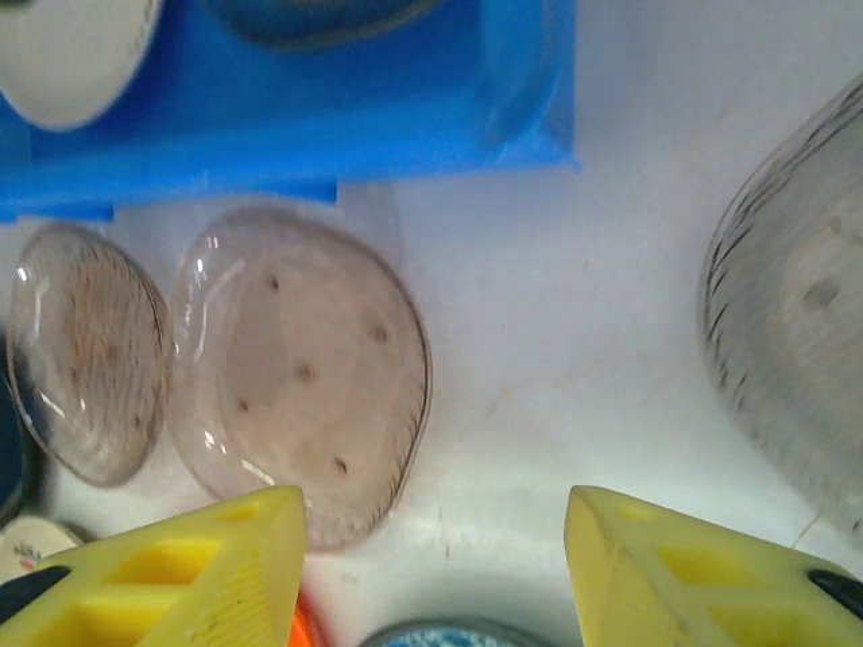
Measure how far the smoky-grey plate at [794, 364] is from the gripper's fingertips. Tell me briefly. Answer: Approximately 0.129 m.
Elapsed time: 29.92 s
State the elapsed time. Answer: 29.92 s
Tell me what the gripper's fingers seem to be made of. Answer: They seem to be made of plastic.
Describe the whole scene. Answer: A bright blue tray with a whitish rounded item and a dark item in it sits at the top left of a pale surface. Below it are two clear, rounded dishes with small dark spots, and a larger clear one is partly visible at the right edge. Two yellow gripper fingers reach in from the bottom, with a bit of orange and a blue-patterned round object partly in view between them.
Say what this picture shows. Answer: A close view of a pale surface holding several clear plastic-looking dishes and a blue tray, with two yellow gripper fingers at the bottom.
